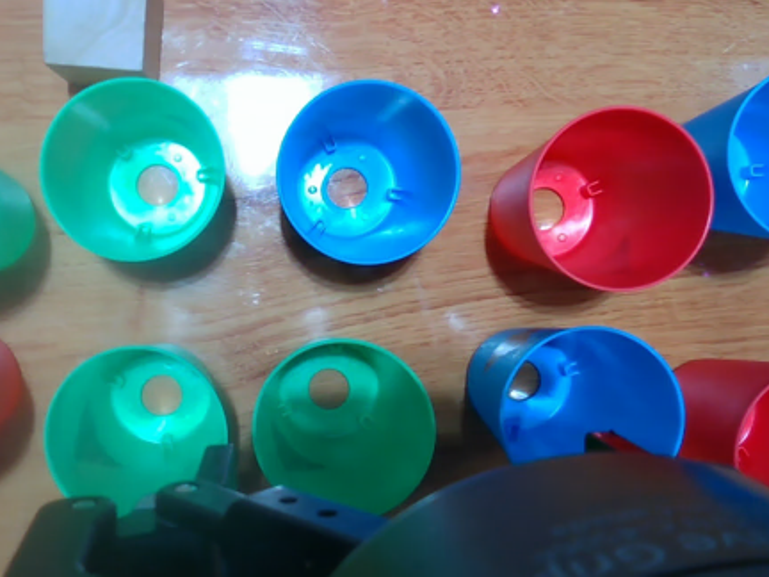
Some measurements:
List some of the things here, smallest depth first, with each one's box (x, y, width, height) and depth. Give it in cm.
red plastic cup: [490, 107, 224, 185], 38.5 cm
blue plastic cup: [276, 80, 185, 185], 42.2 cm
green plastic cup: [253, 338, 183, 175], 42.3 cm
green plastic cup: [41, 78, 185, 184], 42.4 cm
blue plastic cup: [466, 326, 219, 137], 42.6 cm
green plastic cup: [45, 345, 185, 170], 42.6 cm

